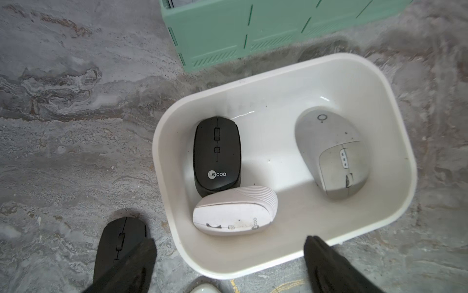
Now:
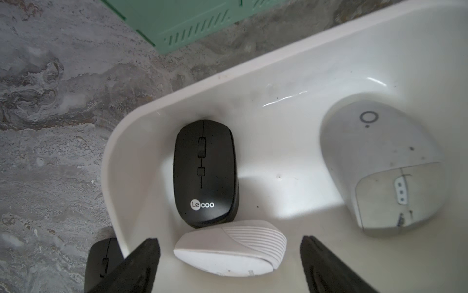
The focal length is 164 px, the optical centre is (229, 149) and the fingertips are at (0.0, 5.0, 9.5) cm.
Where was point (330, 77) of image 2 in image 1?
[298, 94]
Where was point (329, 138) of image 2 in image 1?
[301, 131]
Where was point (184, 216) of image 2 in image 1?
[202, 184]
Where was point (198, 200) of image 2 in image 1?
[214, 170]
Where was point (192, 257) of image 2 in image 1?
[210, 212]
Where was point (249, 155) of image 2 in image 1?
[248, 145]
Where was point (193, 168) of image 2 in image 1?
[211, 147]
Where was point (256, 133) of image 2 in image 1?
[252, 129]
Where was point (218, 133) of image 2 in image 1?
[228, 125]
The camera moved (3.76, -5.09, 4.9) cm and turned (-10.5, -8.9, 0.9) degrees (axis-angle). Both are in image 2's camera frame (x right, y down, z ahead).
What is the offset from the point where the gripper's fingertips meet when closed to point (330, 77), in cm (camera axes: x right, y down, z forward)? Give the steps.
Same point in image 1: (298, 94)
Lens distortion: small, but non-square pixels can throw off triangulation
Estimated depth ≈ 12.8 cm
Right of the camera ≈ 7.8 cm
Down from the camera ≈ -5.3 cm
From the fingertips = (right, down, depth) - fingertips = (7.8, -5.3, 12.8) - (0.0, 5.0, 9.5) = (7.8, -10.3, 3.3) cm
Between the fingers? no
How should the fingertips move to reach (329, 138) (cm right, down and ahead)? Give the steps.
Same point in image 1: (301, 131)
Lens distortion: small
With the camera's turn undone = (301, 131) rotated by (10.5, 8.9, -0.9) degrees = (337, 95)
Shift in y = 95 - 138 = -43 px
Pixels from centre = 95 - 149 = -54 px
Depth = (focal length * move down - pixels from centre * move ahead) / shift = (164 * (-5.09) - (-54) * 4.9) / (-43) = (-834.76 - (-264.6)) / (-43) = -570.16 / (-43) = 13.3 cm
Right of the camera = (x - centre x) * depth / focal length = (329 - 229) * 13.3 / 164 = 8.1 cm
Down from the camera = (y - centre y) * depth / focal length = (138 - 149) * 13.3 / 164 = -0.9 cm
From the fingertips = (right, down, depth) - fingertips = (8.1, -0.9, 13.3) - (0.0, 5.0, 9.5) = (8.1, -5.9, 3.8) cm
Between the fingers? no
